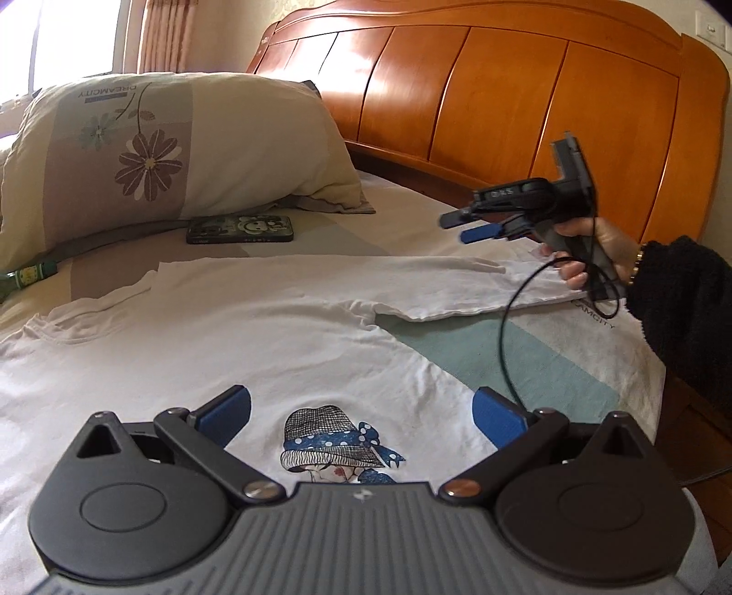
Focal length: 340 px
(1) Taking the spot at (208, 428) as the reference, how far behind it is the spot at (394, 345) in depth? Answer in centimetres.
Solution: by 21.2 cm
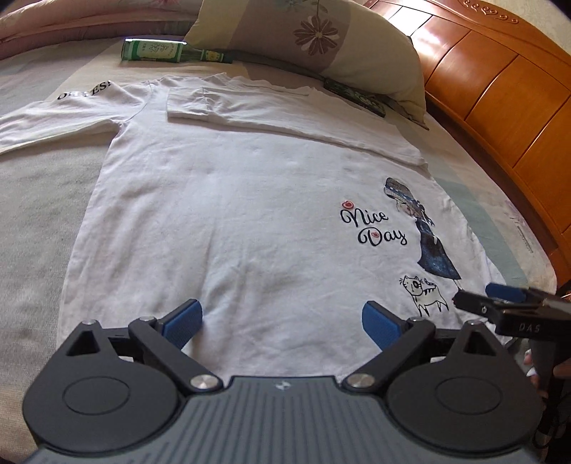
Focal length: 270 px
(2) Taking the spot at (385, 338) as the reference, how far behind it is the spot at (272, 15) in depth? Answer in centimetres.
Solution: by 31.9 cm
